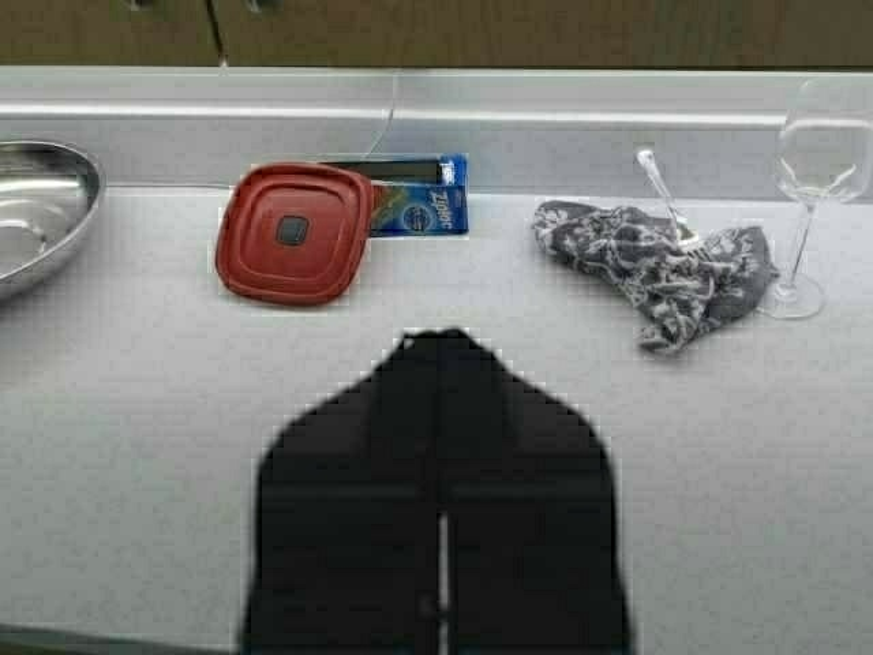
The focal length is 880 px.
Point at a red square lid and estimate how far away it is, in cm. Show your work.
Location: (295, 228)
Edges: (277, 302), (311, 164)
Size in pixels = √((311 − 277)² + (302 − 164)²) = 142 px
Physical size ≈ 13.6 cm
Distance from the camera = focal length × physical size / size in pixels = 880 × 13.6 / 142 = 84.3 cm
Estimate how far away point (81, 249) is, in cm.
86.6
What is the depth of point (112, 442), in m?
0.667
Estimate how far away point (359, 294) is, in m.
0.789
